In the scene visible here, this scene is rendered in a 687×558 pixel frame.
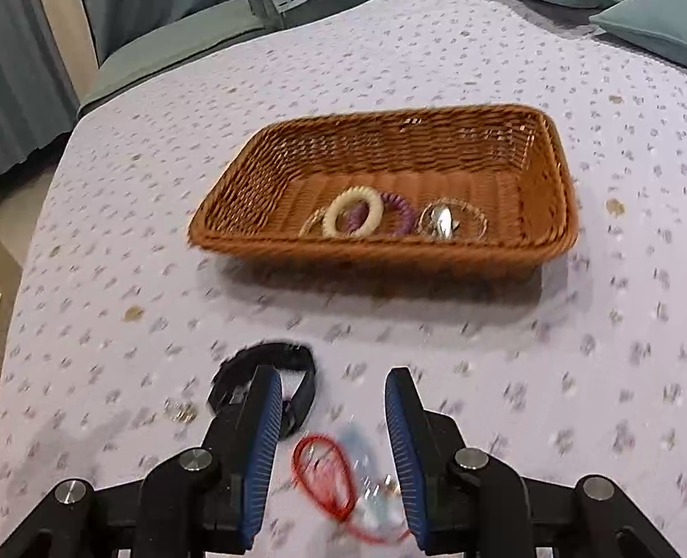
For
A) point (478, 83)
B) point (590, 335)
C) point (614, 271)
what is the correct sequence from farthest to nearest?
point (478, 83)
point (614, 271)
point (590, 335)

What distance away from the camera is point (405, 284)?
1.043ft

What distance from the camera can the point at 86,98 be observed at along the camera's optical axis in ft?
3.85

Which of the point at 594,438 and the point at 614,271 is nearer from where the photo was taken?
the point at 594,438

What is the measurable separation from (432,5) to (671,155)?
2.338ft

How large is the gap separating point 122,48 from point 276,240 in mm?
2066

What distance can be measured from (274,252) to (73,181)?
0.54 metres

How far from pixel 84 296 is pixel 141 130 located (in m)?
0.42

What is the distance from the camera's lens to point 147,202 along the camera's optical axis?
0.48 m

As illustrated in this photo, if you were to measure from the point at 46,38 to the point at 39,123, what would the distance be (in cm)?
48.0

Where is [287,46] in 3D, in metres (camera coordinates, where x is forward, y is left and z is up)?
(0.850, 0.124, 0.524)

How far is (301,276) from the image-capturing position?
346 mm

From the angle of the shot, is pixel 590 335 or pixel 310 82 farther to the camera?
pixel 310 82

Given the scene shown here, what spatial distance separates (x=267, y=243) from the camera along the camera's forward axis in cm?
29.0

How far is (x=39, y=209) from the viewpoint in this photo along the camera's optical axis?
5.529ft

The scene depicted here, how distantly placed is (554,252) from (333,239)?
0.14 m

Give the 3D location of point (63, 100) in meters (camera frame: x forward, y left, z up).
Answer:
(1.739, 1.472, 0.936)

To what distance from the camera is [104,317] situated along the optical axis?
13.79 inches

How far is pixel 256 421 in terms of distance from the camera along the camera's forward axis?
93 millimetres

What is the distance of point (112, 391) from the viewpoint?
0.29m

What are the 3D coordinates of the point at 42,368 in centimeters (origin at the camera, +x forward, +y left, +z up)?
(31.8, 27.9, -8.5)

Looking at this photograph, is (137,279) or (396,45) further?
(396,45)

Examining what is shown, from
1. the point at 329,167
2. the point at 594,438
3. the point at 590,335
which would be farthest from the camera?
the point at 329,167
